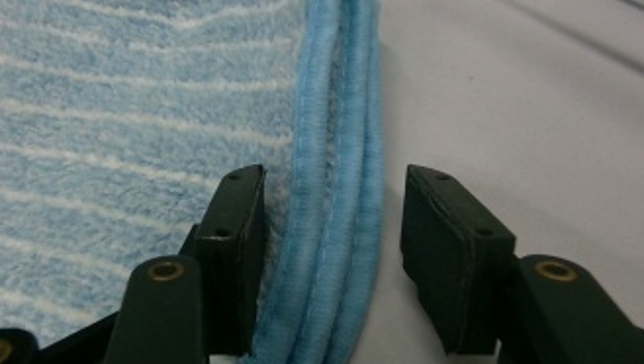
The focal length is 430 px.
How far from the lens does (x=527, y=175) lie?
120mm

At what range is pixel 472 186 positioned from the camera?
0.396 ft

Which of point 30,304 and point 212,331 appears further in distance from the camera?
point 30,304

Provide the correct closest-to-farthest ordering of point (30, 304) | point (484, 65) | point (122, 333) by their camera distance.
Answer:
point (122, 333) → point (30, 304) → point (484, 65)

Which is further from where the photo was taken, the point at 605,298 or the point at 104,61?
the point at 104,61

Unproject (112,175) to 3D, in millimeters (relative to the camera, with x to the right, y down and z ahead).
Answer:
(-67, -2, 131)

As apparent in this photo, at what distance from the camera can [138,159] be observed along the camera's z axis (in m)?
0.13

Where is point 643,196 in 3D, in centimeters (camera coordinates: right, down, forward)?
(8.2, 0.4, 11.3)

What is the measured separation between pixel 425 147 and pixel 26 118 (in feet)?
0.47

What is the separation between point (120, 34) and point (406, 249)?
0.443 ft

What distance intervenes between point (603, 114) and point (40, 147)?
181mm

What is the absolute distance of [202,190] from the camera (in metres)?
0.12

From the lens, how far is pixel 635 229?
110 mm

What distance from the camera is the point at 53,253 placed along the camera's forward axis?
120 millimetres

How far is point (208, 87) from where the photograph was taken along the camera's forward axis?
138 millimetres

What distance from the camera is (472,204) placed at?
0.08 m

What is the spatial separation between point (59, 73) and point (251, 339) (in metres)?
0.14

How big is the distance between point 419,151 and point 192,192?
67 mm

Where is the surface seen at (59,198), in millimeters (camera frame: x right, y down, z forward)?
(-84, 5, 131)

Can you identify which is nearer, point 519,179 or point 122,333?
point 122,333

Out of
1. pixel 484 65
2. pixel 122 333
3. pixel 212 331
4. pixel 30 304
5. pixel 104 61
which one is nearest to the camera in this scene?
pixel 122 333

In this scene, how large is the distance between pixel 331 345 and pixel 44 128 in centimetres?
13.0

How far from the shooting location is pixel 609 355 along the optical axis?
54 millimetres
